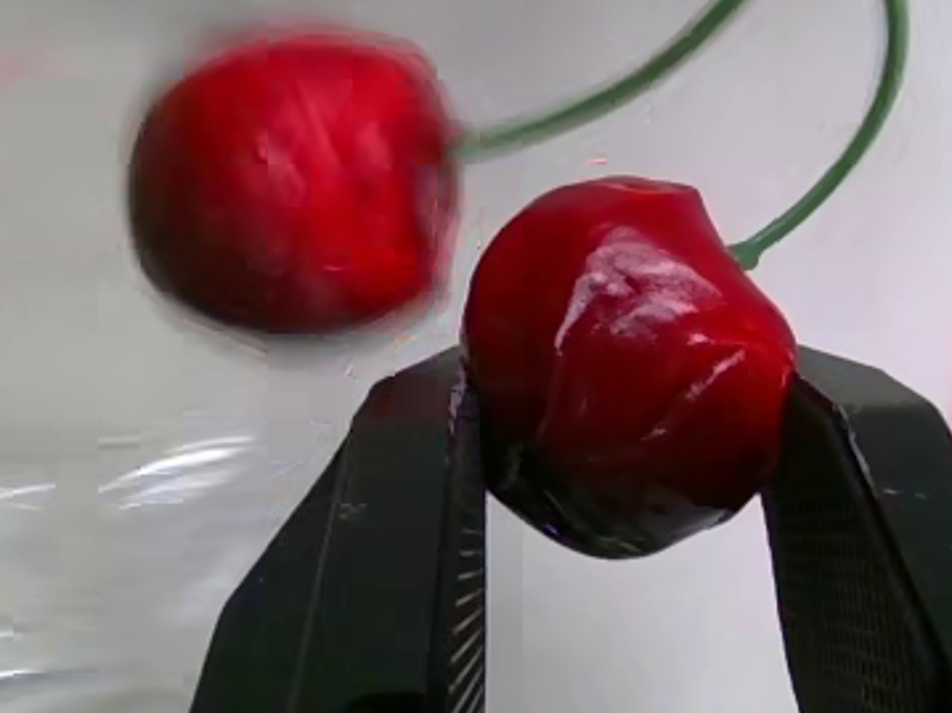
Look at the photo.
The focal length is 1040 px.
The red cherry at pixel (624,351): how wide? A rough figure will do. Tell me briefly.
The breadth of the red cherry at pixel (624,351) is about 0.03 meters.
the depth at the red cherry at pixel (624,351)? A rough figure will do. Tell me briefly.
The red cherry at pixel (624,351) sits 0.08 meters from the camera.
